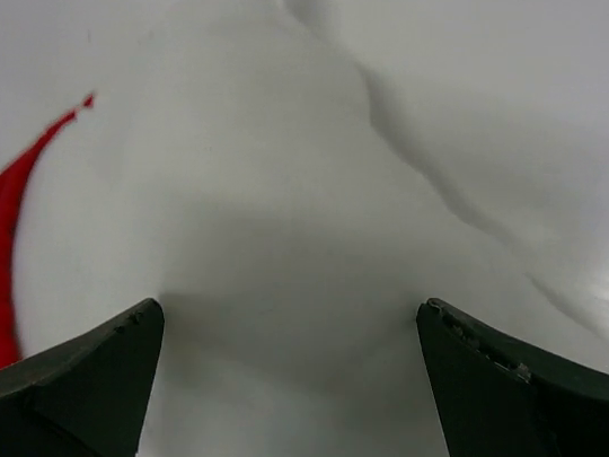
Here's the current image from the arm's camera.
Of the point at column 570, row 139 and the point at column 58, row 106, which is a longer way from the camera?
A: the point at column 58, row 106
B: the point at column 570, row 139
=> A
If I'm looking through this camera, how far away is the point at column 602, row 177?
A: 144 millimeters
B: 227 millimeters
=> B
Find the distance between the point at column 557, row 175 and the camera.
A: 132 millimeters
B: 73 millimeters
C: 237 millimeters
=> C
